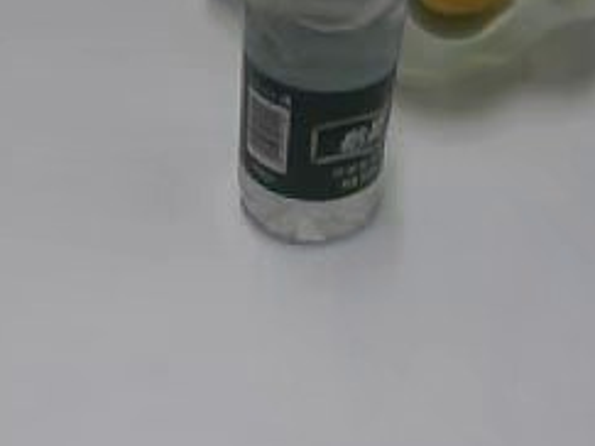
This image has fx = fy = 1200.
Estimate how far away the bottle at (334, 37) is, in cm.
42.1
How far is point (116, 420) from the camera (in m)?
0.42
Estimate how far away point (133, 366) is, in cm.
43.8
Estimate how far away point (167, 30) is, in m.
0.57
